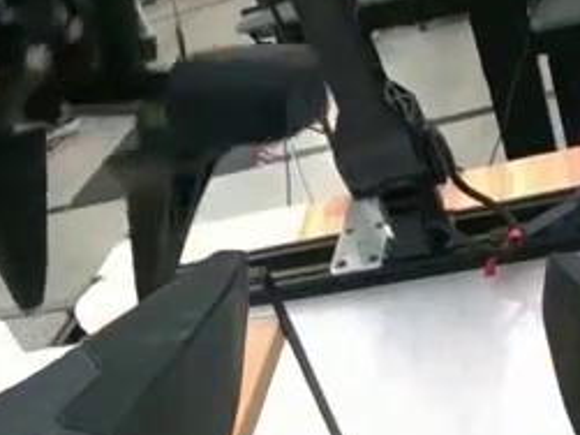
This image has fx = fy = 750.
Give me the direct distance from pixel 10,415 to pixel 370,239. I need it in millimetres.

650

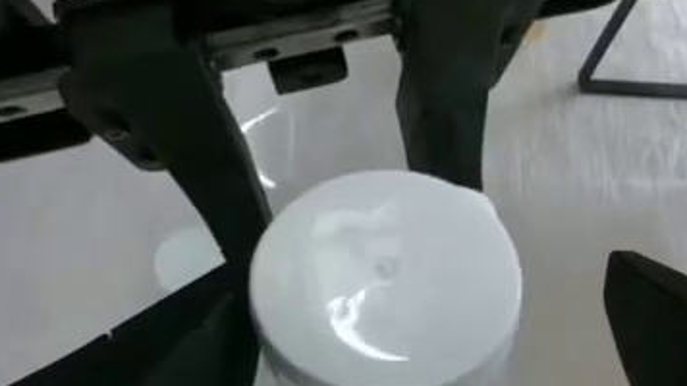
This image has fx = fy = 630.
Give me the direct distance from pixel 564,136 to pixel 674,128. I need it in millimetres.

72

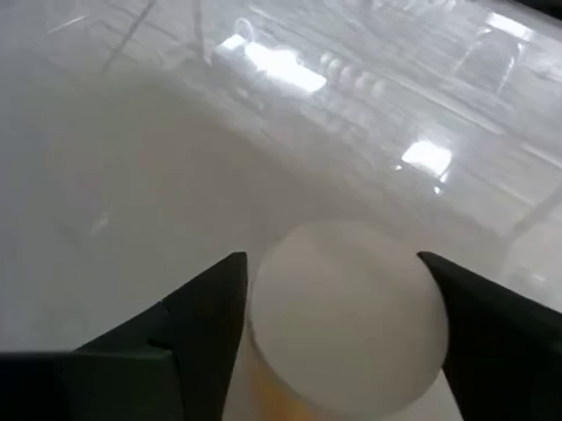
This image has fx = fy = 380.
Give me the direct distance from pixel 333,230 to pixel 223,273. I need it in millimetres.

28

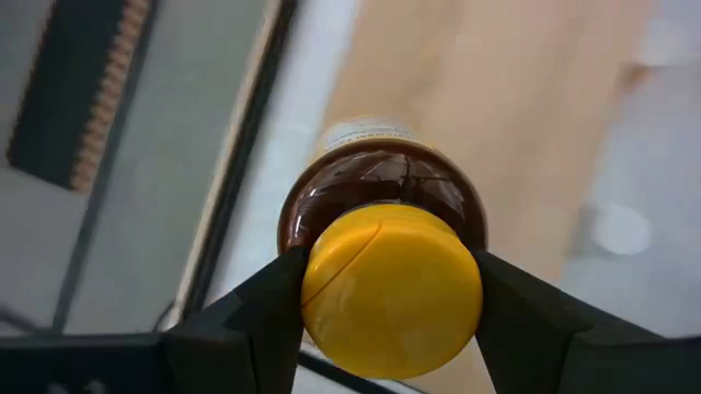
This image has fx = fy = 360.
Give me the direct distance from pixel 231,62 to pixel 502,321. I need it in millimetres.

1787

